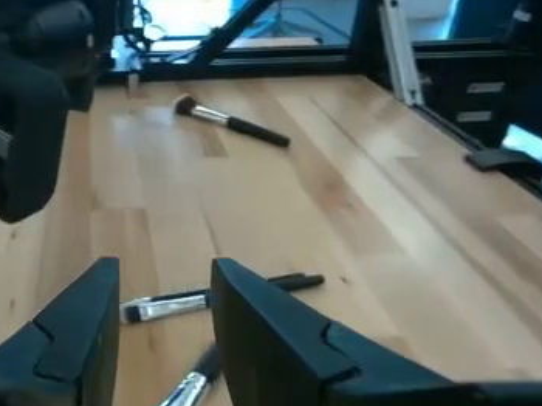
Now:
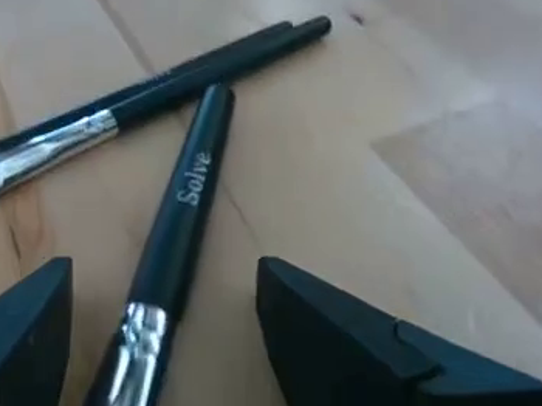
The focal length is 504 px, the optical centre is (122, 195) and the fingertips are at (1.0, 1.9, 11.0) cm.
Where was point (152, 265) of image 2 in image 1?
[203, 360]
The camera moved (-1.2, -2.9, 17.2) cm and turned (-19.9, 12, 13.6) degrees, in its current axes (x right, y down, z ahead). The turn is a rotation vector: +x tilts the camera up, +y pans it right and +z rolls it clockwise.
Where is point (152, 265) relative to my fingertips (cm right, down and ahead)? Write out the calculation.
In image 1: (203, 360)
Lens distortion: small
Without the rotation = (203, 360) rotated by (19.9, -12, -13.6) degrees = (110, 169)
Shift in y = 169 - 265 = -96 px
Pixels from centre = 169 - 195 = -26 px
Depth = (focal length * move down - pixels from centre * move ahead) / shift = (504 * (-2.9) - (-26) * 17.2) / (-96) = (-1461.6 - (-447.2)) / (-96) = -1014.4 / (-96) = 10.6 cm
Right of the camera = (x - centre x) * depth / focal length = (152 - 122) * 10.6 / 504 = 0.6 cm
Down from the camera = (y - centre y) * depth / focal length = (265 - 195) * 10.6 / 504 = 1.5 cm
From the fingertips = (right, down, depth) - fingertips = (0.6, 1.5, 10.6) - (1.0, 1.9, 11.0) = (-0.4, -0.4, -0.4) cm
Is that point where the fingertips would close? yes
